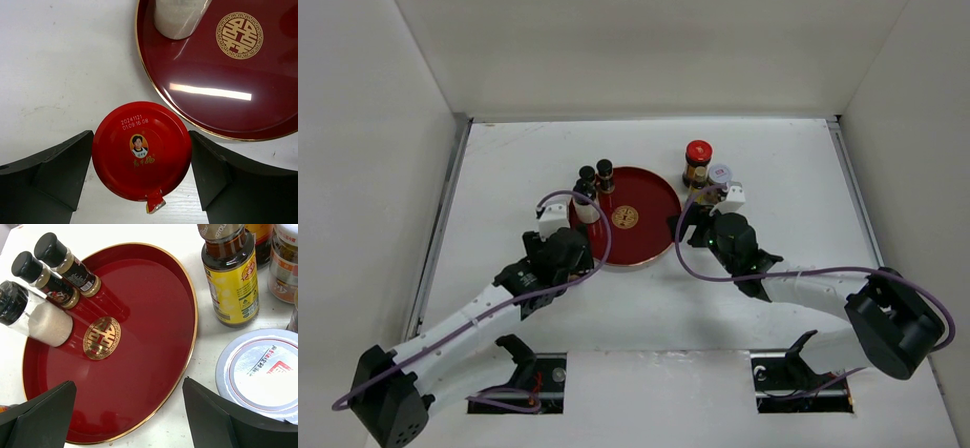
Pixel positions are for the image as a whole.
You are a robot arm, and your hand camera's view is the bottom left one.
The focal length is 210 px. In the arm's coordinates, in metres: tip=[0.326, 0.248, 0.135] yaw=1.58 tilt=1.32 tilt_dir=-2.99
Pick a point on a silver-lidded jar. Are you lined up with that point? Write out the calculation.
Silver-lidded jar: at (268, 374)
Spot straight below the gripper: (180, 408)
Error right in the picture ≈ 0.085 m
Error up in the picture ≈ -0.002 m
Picture right, in the arm's axes = (cos(yaw), sin(yaw)) = (cos(1.58), sin(1.58)) = (-0.009, 1.000)
Picture up, in the arm's axes = (-sin(yaw), cos(yaw)) = (-1.000, -0.009)
Move = error right × picture right + error up × picture up = 0.085 × (-0.009, 1.000) + (-0.002) × (-1.000, -0.009) = (0.001, 0.085) m
New position = tip + move = (0.326, 0.248) + (0.001, 0.085) = (0.327, 0.333) m
Length of the move = √(0.001² + 0.085²) = 0.085 m
Lined up (within 0.02 m)? 0.085 ≥ 0.02, so no
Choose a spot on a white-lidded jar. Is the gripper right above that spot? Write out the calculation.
White-lidded jar: at (290, 254)
Spot straight below the gripper: (180, 408)
Error right in the picture ≈ 0.123 m
Error up in the picture ≈ 0.094 m
Picture right, in the arm's axes = (cos(yaw), sin(yaw)) = (cos(1.58), sin(1.58)) = (-0.009, 1.000)
Picture up, in the arm's axes = (-sin(yaw), cos(yaw)) = (-1.000, -0.009)
Move = error right × picture right + error up × picture up = 0.123 × (-0.009, 1.000) + 0.094 × (-1.000, -0.009) = (-0.095, 0.122) m
New position = tip + move = (0.326, 0.248) + (-0.095, 0.122) = (0.231, 0.370) m
Length of the move = √((-0.095)² + 0.122²) = 0.155 m
Lined up (within 0.02 m)? 0.155 ≥ 0.02, so no
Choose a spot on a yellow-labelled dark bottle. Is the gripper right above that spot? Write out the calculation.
Yellow-labelled dark bottle: at (230, 278)
Spot straight below the gripper: (180, 408)
Error right in the picture ≈ 0.078 m
Error up in the picture ≈ 0.077 m
Picture right, in the arm's axes = (cos(yaw), sin(yaw)) = (cos(1.58), sin(1.58)) = (-0.009, 1.000)
Picture up, in the arm's axes = (-sin(yaw), cos(yaw)) = (-1.000, -0.009)
Move = error right × picture right + error up × picture up = 0.078 × (-0.009, 1.000) + 0.077 × (-1.000, -0.009) = (-0.078, 0.077) m
New position = tip + move = (0.326, 0.248) + (-0.078, 0.077) = (0.248, 0.325) m
Length of the move = √((-0.078)² + 0.077²) = 0.110 m
Lined up (within 0.02 m)? 0.110 ≥ 0.02, so no
